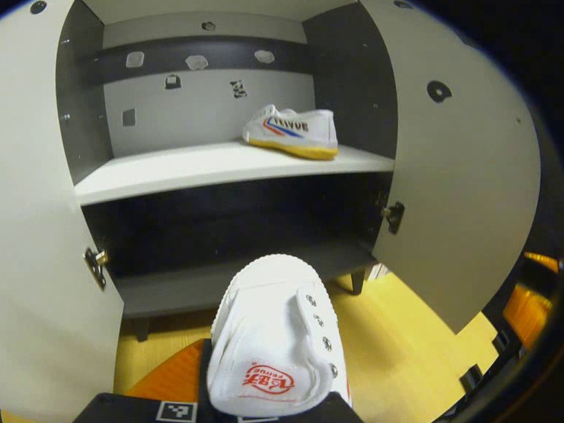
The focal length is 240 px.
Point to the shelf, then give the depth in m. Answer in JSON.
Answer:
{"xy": [188, 172], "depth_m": 0.244}

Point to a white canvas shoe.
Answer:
[276, 336]

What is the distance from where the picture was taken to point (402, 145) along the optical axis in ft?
1.062

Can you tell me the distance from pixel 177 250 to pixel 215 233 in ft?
0.311

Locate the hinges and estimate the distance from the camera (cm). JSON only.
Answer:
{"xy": [94, 263], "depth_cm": 19.6}

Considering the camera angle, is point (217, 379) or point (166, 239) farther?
point (166, 239)

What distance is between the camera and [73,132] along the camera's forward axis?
195 millimetres

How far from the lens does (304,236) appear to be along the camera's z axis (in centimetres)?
48.2

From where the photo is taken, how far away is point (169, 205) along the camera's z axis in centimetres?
47.5

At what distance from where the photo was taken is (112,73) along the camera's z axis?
0.301 meters

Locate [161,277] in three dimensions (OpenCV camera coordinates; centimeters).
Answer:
(-19.1, 12.3, 32.6)

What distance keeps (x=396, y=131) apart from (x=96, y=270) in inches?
19.22

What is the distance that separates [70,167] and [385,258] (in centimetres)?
50.8

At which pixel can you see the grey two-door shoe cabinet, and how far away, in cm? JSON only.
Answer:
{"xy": [216, 172], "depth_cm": 24.7}

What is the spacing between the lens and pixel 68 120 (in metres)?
0.177

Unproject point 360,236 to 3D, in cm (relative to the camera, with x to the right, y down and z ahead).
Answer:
(16.6, 5.3, 46.4)

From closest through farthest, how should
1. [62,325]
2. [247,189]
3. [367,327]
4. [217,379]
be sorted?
[217,379] → [62,325] → [367,327] → [247,189]

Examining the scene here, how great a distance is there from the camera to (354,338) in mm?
374

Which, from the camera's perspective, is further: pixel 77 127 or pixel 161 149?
pixel 161 149

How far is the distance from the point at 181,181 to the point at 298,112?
420 millimetres

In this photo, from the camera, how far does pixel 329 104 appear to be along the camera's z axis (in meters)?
0.487
